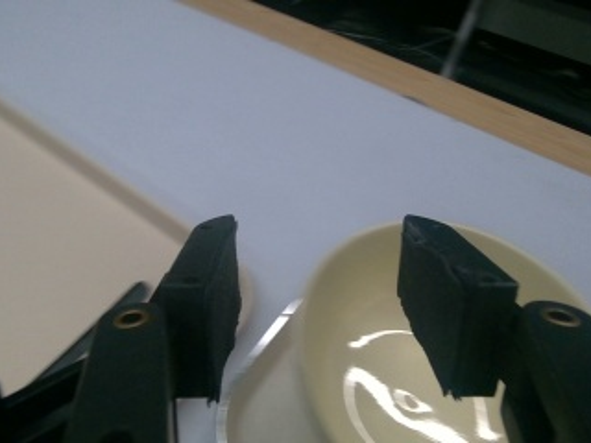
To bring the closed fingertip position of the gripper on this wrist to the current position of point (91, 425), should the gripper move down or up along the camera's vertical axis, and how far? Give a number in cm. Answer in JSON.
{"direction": "down", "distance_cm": 1.8}

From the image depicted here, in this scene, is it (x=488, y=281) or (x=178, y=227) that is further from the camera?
(x=178, y=227)

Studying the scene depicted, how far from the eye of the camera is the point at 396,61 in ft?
1.470

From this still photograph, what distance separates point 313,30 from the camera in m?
0.473

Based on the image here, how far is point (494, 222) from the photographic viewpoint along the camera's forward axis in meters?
0.282

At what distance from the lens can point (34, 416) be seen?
59 millimetres

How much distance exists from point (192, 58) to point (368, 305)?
292mm

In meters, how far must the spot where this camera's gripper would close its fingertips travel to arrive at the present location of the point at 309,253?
0.135

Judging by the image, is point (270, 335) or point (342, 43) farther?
point (342, 43)

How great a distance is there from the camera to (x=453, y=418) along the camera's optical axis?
7.52 inches

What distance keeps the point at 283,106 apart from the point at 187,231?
15.9cm

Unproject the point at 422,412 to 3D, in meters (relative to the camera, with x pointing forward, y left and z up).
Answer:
(0.191, -0.060, -0.091)

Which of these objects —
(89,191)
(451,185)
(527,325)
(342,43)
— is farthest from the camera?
(342,43)

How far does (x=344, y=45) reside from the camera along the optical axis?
0.458 meters

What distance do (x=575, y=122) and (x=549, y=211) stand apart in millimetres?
1574

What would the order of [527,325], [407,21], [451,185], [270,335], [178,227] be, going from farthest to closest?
[407,21], [451,185], [178,227], [270,335], [527,325]

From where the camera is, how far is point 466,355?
0.073m

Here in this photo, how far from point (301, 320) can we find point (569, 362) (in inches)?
3.70

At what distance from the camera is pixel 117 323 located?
0.066 m

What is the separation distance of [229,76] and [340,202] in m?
0.169

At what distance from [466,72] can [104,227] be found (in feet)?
5.842

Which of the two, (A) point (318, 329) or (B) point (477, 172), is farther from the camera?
(B) point (477, 172)

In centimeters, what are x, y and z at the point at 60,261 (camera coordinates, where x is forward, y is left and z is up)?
(22.1, 13.3, -2.2)

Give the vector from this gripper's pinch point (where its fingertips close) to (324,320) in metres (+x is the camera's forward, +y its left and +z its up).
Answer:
(0.058, -0.007, -0.035)

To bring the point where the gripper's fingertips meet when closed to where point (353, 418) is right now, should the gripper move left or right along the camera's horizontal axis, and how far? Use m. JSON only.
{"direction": "right", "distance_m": 0.021}

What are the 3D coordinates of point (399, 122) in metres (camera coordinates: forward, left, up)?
(0.342, -0.088, 0.084)

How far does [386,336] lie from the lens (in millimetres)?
202
